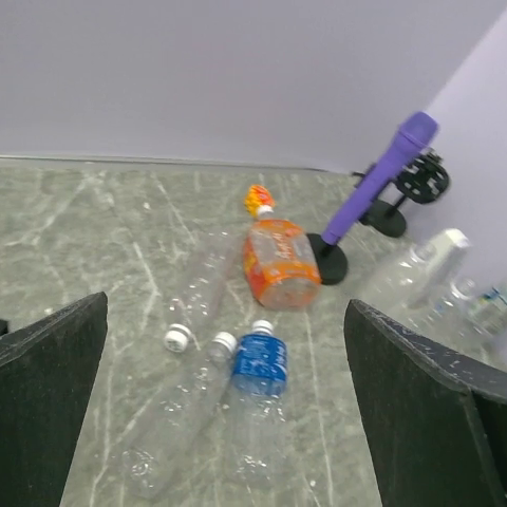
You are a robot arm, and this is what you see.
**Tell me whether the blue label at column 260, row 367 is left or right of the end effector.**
right

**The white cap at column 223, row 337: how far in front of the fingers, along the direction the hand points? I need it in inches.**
7

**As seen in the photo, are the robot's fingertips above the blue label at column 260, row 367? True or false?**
true

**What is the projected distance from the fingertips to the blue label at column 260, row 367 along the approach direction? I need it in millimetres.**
147

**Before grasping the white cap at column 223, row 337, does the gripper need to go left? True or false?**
true

